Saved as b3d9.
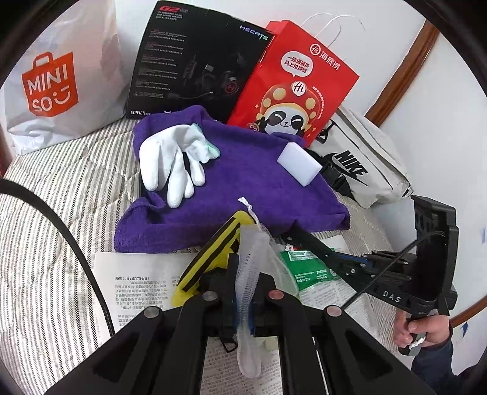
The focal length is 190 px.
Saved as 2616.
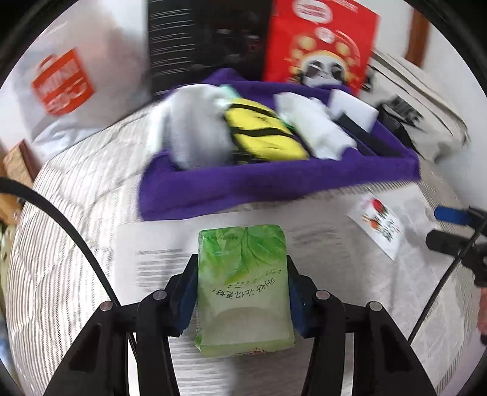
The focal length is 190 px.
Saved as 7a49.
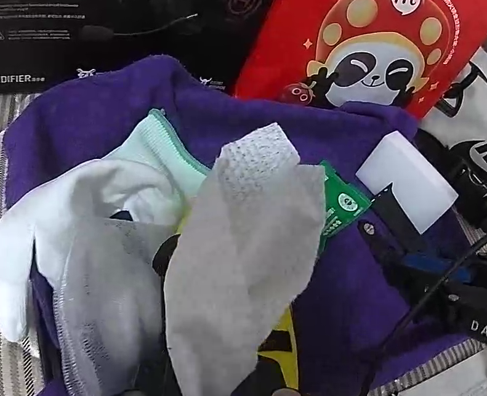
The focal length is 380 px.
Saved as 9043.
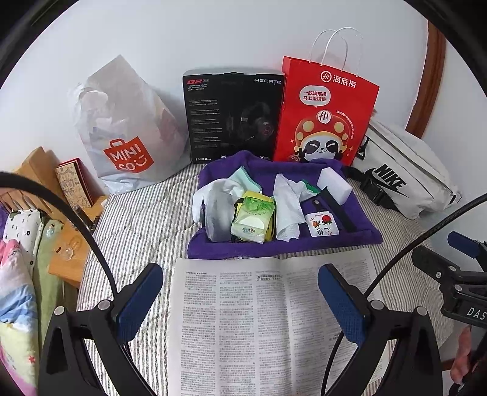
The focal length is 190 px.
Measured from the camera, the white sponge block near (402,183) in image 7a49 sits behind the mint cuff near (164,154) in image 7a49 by 7 cm.
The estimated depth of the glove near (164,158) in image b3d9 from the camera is 19 cm.
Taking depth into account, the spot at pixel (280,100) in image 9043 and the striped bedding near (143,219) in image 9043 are 39 cm apart.
